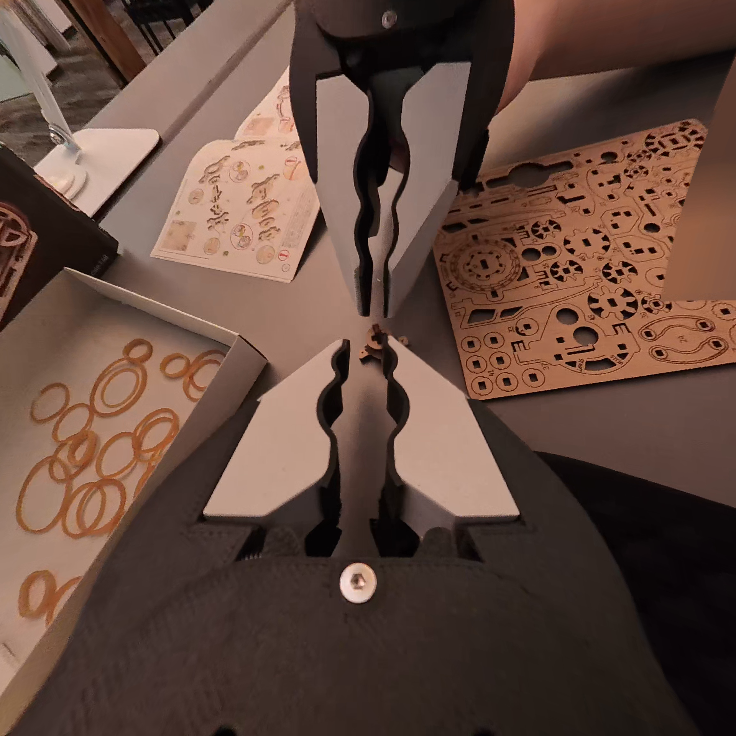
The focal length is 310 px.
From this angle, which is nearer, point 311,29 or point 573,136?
point 311,29

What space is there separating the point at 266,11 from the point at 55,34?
4.440 meters

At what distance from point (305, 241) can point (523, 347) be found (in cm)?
16.2

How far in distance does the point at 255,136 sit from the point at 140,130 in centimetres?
17.3

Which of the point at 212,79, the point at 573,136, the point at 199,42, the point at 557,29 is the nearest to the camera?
the point at 557,29

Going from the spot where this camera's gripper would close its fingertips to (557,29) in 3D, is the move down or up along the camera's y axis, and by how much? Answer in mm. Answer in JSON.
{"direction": "up", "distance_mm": 174}

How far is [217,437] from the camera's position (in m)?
0.083

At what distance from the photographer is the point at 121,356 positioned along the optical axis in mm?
218

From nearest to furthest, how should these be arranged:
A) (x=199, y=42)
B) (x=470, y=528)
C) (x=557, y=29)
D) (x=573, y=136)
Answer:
(x=470, y=528) → (x=557, y=29) → (x=573, y=136) → (x=199, y=42)

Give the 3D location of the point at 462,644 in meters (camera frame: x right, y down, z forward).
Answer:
(0.013, 0.039, 0.044)

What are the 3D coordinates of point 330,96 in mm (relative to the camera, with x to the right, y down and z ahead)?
(-16, -118, 134)

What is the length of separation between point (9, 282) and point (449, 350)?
0.974 feet

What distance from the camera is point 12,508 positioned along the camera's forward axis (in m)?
0.185

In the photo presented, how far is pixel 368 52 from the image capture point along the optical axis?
13.0cm

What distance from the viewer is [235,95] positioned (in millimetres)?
352

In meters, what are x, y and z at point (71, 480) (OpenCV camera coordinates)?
(-0.177, 0.067, 0.184)

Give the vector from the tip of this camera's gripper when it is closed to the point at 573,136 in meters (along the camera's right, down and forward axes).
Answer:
(0.146, -0.150, 0.066)

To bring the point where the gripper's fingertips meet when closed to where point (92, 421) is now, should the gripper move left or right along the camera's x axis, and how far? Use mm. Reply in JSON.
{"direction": "left", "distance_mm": 178}

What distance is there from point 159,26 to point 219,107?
11.668 feet

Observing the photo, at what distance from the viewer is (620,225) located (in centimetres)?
18.0

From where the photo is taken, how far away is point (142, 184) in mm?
312

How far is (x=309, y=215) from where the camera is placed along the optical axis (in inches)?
8.95

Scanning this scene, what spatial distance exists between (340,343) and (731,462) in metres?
0.167

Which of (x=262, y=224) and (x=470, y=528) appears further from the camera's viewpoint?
(x=262, y=224)

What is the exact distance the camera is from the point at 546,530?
61 mm

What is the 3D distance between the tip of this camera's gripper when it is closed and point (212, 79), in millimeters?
456

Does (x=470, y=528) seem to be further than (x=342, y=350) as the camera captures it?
No
